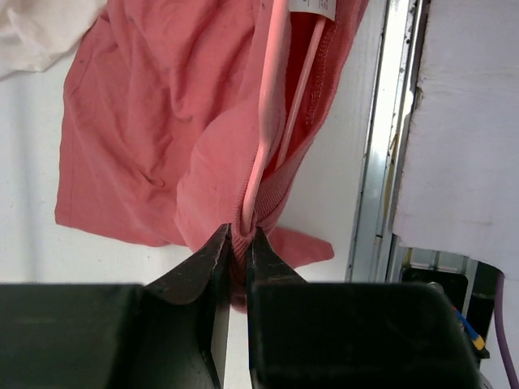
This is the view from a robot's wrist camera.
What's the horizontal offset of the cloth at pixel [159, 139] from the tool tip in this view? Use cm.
Probably 11.2 cm to the left.
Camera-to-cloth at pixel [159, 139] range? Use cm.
Close to 39.2 cm.
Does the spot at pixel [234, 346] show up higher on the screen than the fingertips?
No.
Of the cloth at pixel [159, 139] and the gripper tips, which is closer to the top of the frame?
The cloth at pixel [159, 139] is nearer the top of the frame than the gripper tips.
